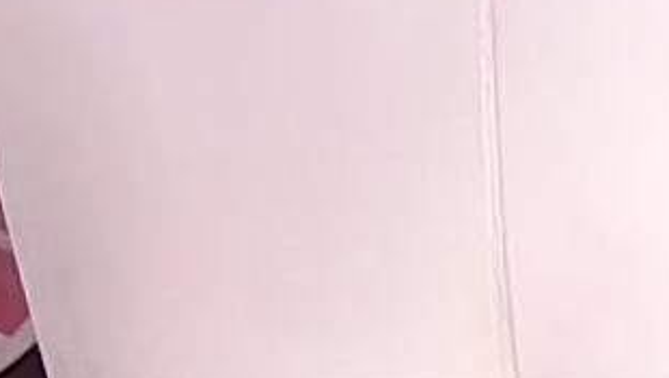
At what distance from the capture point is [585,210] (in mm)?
481

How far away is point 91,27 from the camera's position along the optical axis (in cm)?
46.4

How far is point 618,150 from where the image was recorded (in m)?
0.444

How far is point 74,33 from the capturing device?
0.469m

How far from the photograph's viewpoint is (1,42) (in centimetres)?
49.1

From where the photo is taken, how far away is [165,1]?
435 millimetres

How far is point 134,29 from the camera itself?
0.451 m
